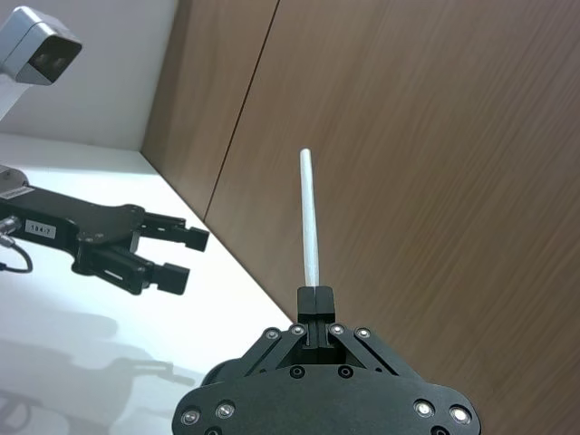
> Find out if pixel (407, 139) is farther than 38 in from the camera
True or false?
false
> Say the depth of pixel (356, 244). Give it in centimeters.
roughly 48.4 cm
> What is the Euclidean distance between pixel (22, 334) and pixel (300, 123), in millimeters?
roughly 444 mm
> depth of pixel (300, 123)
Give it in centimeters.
roughly 56.4 cm
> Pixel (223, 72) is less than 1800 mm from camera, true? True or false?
true
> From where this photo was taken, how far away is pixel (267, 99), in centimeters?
roughly 62.2 cm
